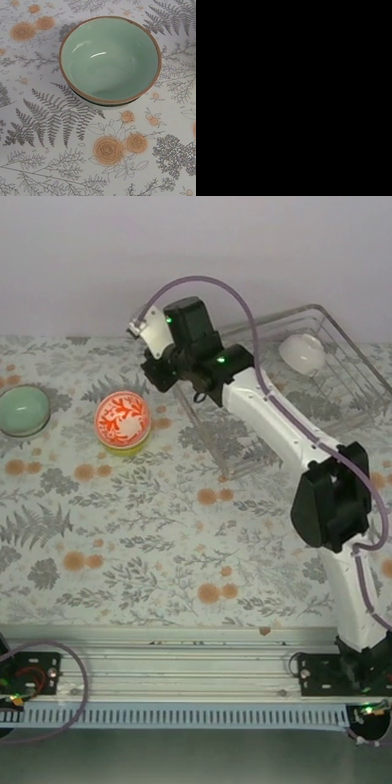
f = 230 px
How far is the mint bowl at [110, 58] from the table at [51, 157]? Reply in plain English.

The Euclidean distance from the mint bowl at [110, 58] to the table at [51, 157] measures 15.3 centimetres.

Farther one, point [94, 13] or point [143, 140]? Reply in plain English.

Of point [94, 13] and point [143, 140], the one sitting further away is point [94, 13].

Say how far point [78, 91] is from point [143, 140]. Reply in plain English.

The 3D distance between point [78, 91] and point [143, 140] comes to 12.3 centimetres.

Give me the direct distance from point [94, 13] to point [192, 100]. Reply in plain English.

The direct distance between point [94, 13] and point [192, 100] works out to 22.2 centimetres.

Given the table at [51, 157] and point [192, 100], return the one closer to the camera. Reply in plain English.

Checking the table at [51, 157] against point [192, 100], the one with less depth is the table at [51, 157].

Along the viewing direction, how far away is the mint bowl at [110, 58]? Reply in plain English.

The mint bowl at [110, 58] is at a depth of 31.7 centimetres.

Please give distance of point [166, 68] from point [112, 62]. Reply in plain English.

The segment joining point [166, 68] and point [112, 62] has a length of 10.8 centimetres.

